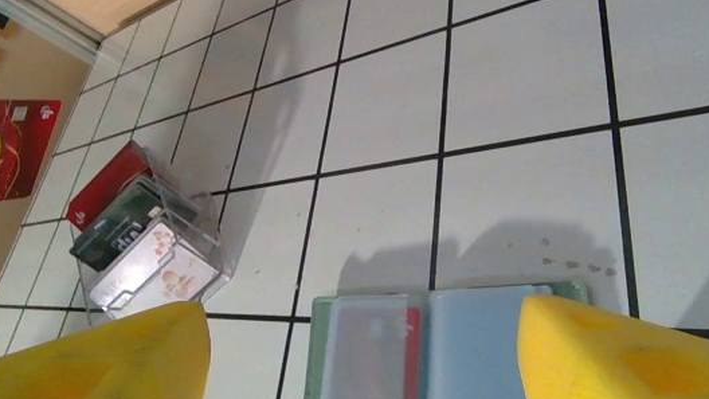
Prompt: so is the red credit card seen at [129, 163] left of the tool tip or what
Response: Yes

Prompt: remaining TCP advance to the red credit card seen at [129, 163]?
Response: 29.4 cm

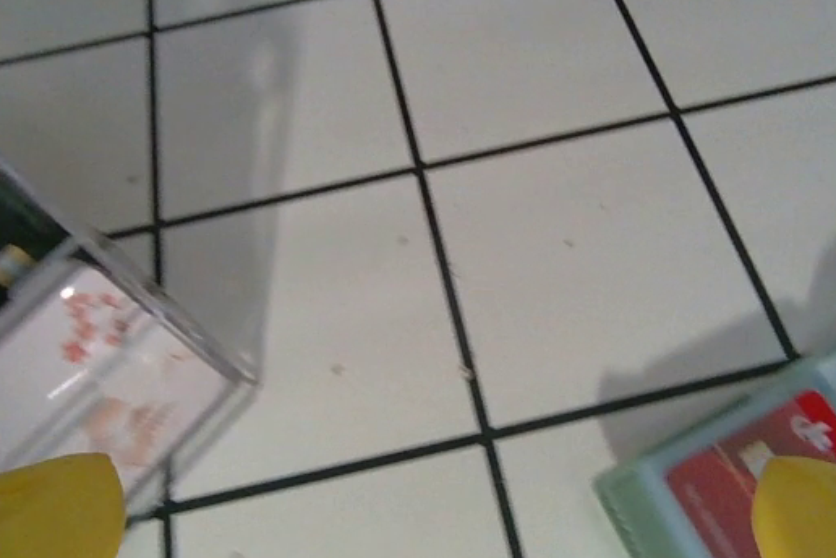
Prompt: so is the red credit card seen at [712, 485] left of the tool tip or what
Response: No

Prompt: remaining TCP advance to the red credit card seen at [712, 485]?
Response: 6.1 cm

